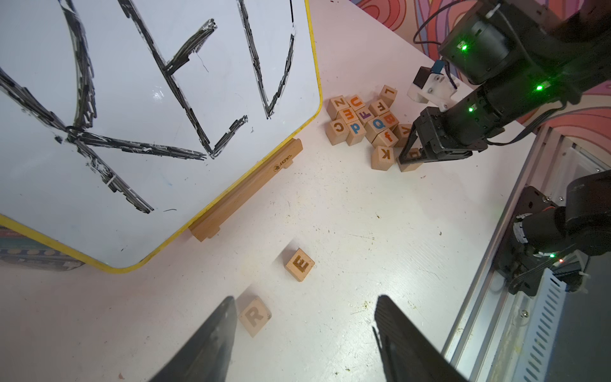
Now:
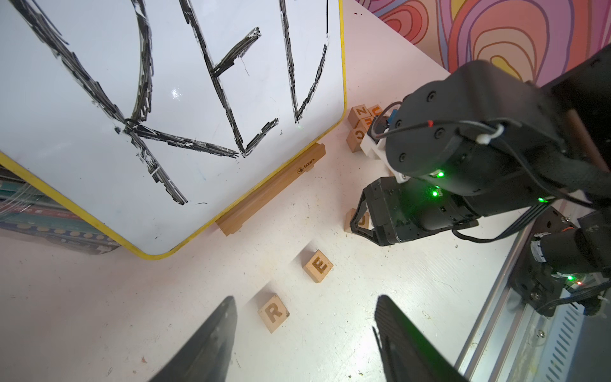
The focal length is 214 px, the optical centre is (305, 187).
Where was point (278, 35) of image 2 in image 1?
[237, 27]
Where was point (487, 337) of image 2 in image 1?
[472, 322]
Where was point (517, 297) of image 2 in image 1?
[501, 279]
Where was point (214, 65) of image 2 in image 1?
[166, 62]
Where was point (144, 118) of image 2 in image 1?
[90, 125]
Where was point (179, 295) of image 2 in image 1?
[157, 305]
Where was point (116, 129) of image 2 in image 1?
[57, 138]
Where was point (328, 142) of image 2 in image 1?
[306, 136]
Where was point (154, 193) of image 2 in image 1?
[113, 203]
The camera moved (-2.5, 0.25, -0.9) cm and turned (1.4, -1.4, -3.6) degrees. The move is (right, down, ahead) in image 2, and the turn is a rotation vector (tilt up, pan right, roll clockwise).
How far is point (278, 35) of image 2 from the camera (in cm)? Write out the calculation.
Match in image 1: (237, 27)
Lens distortion: small, but non-square pixels can throw off triangulation
Depth ≈ 23.1 cm
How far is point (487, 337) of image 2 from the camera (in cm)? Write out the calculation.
Match in image 1: (472, 322)
Lens distortion: small, but non-square pixels can throw off triangulation
Depth ≈ 31.6 cm
